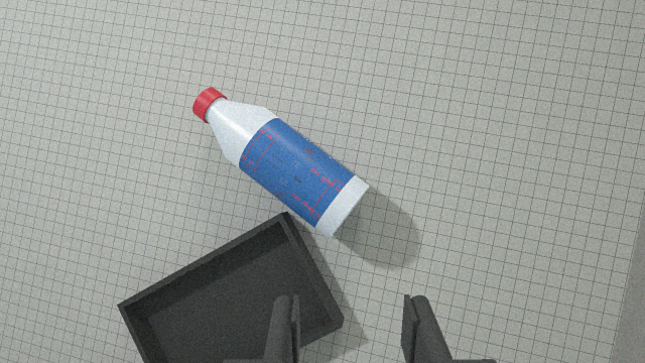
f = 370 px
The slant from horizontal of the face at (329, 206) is 6 degrees.
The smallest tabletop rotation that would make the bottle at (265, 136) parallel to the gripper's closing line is 37 degrees.
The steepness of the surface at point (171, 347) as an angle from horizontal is 0 degrees.
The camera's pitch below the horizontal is 81 degrees.
